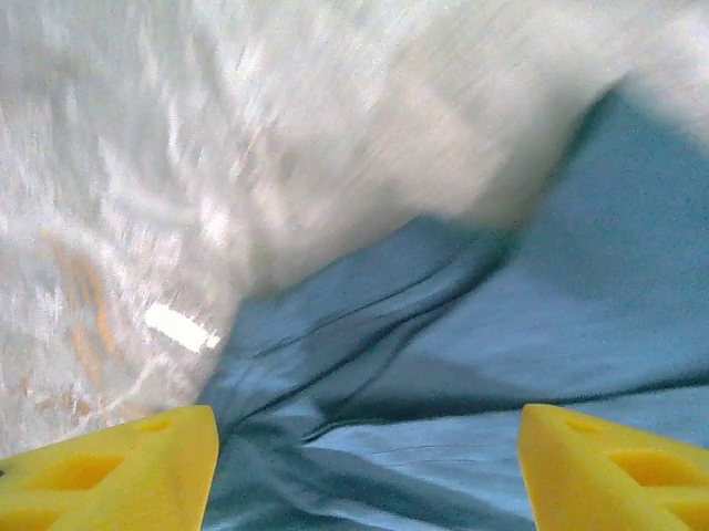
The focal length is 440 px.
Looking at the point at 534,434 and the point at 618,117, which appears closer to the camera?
the point at 534,434

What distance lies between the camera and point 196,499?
85 mm

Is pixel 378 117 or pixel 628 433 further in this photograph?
pixel 378 117

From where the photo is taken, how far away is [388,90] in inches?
5.64

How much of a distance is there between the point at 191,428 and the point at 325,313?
77 millimetres

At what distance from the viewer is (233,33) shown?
13.6cm

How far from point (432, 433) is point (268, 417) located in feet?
0.198

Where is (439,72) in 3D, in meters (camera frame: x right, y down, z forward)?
(0.026, -0.064, 0.143)

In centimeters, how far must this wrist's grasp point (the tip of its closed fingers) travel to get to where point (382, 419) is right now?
6.6

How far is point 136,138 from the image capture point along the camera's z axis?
0.140m

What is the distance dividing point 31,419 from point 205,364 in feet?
0.221

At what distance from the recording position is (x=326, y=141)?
145mm

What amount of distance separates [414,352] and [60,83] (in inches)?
5.67

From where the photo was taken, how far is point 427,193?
15.2cm

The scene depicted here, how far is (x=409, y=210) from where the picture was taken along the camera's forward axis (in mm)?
152

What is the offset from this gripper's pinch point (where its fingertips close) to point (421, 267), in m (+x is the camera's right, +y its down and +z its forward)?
(0.020, -0.035, 0.057)

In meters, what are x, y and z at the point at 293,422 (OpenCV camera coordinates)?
(-0.025, 0.058, 0.161)

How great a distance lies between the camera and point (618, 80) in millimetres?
148

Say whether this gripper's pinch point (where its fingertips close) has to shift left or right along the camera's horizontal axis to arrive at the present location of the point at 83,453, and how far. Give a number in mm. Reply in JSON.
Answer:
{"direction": "left", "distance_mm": 47}

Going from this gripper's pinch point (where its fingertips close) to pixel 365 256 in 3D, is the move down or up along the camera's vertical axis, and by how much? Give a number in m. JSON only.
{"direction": "up", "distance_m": 0.039}

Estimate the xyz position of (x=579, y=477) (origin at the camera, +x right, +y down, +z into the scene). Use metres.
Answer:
(0.035, 0.034, 0.068)

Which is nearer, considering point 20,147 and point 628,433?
point 628,433

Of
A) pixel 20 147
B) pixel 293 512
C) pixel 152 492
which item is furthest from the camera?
pixel 293 512

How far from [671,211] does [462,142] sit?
0.233ft

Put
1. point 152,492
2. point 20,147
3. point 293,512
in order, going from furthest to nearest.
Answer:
point 293,512
point 20,147
point 152,492

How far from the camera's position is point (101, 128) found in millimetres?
139
